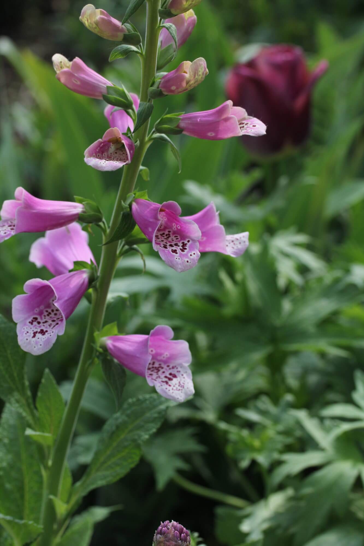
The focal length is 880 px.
the pink flower tube at (156, 361) broader than 5cm
[A] Yes
[B] No

[B] No

Need to know how long the pink flower tube at (156, 361) is before moving on.
[A] 4.4cm
[B] 2.5cm

[A] 4.4cm

Tell me how wide the green stem at (210, 493) is. Give it in centimeters.

0.7cm.

How far is the lance-shaped leaf at (122, 441) away from the green stem at (210, 493)?
[A] 9.1cm
[B] 19.5cm
[C] 4.3cm
[D] 41.8cm

[B] 19.5cm

